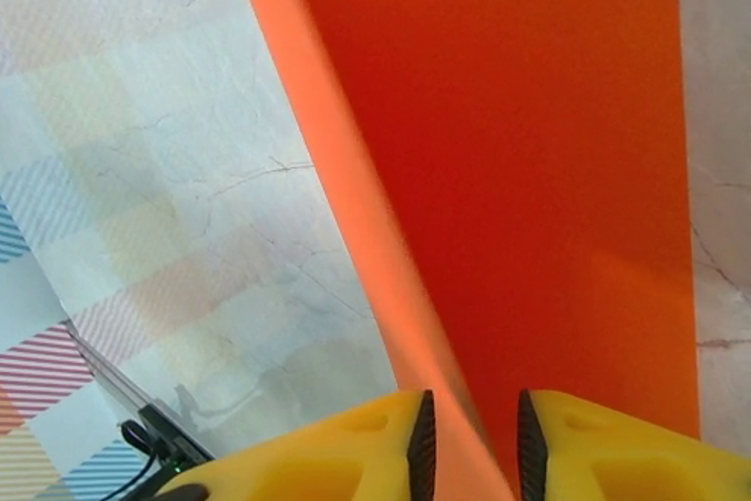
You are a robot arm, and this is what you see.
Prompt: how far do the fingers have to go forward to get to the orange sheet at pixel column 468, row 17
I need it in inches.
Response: 1.6 in along the approach axis.

